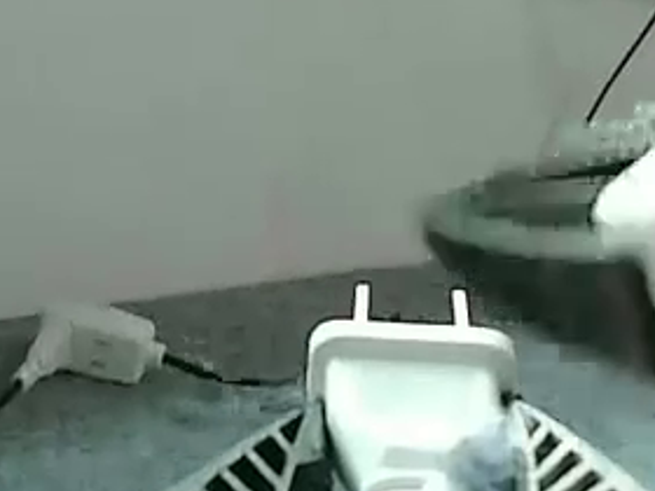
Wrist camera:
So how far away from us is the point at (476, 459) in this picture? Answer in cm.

about 11.9 centimeters

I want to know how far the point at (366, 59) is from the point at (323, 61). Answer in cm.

about 2.8 centimeters

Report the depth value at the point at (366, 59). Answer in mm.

about 581 millimeters

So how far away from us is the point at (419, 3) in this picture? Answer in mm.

about 586 millimeters

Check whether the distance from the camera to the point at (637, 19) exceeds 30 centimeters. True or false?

true

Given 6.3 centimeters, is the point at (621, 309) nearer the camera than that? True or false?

false

